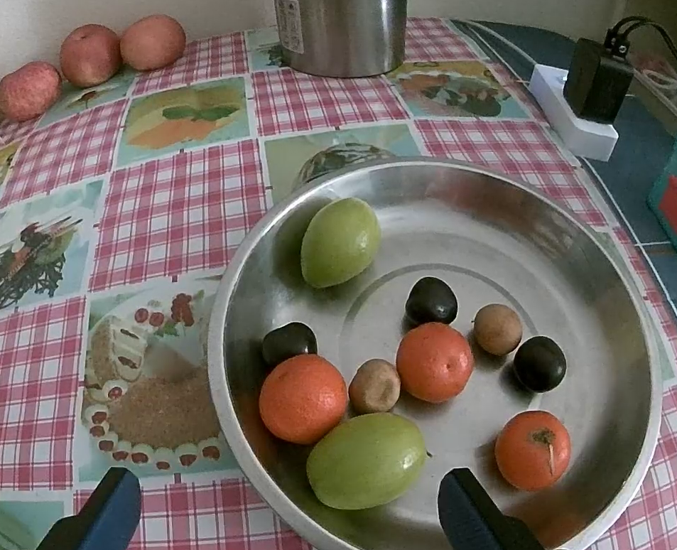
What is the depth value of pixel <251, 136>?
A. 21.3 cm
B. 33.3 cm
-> B
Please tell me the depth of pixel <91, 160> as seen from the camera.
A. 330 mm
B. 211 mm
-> A
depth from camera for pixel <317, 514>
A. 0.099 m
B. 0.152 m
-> B
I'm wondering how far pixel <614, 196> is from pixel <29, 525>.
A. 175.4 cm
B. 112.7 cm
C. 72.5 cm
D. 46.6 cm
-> D
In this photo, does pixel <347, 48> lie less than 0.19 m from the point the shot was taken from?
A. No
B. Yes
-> A
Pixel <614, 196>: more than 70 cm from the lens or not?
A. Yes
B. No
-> B
